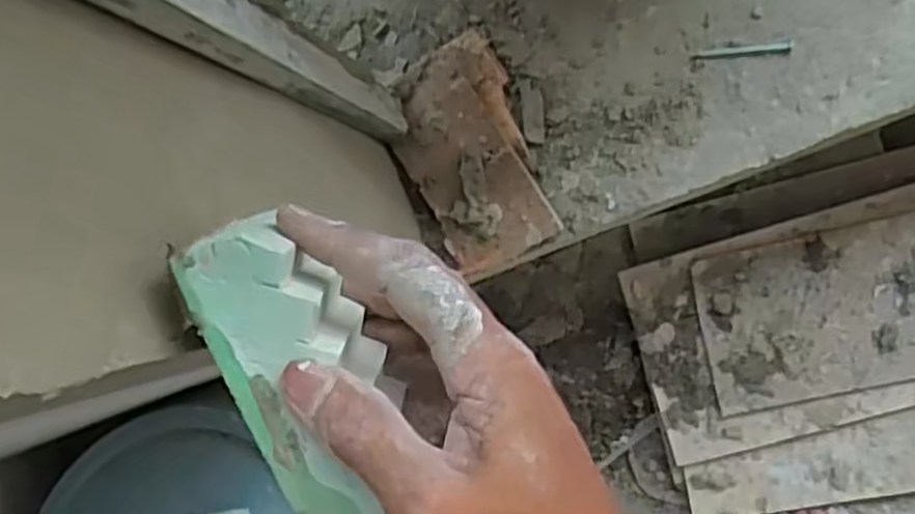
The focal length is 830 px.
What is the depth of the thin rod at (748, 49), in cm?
64.3
